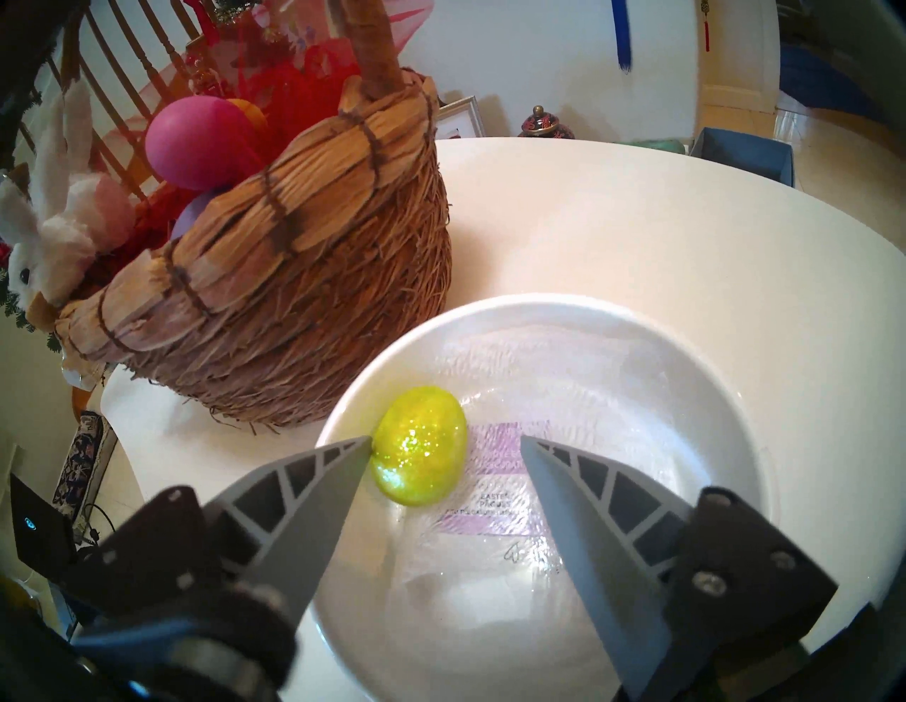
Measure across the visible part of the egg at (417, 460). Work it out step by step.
Real size ≈ 4.5 cm
Endpoints: (412, 506), (427, 386)
Size in pixels = √((427 - 412)² + (506 - 386)²) = 121 px
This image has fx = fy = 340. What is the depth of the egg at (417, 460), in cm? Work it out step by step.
Depth = focal length × real size / size in pixels = 340 × 4.5 / 121 = 12.6 cm
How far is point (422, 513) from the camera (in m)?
0.13
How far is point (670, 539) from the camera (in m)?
0.06
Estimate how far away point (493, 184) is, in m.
0.29
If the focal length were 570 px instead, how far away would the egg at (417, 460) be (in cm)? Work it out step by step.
Depth = focal length × real size / size in pixels = 570 × 4.5 / 121 = 21.2 cm
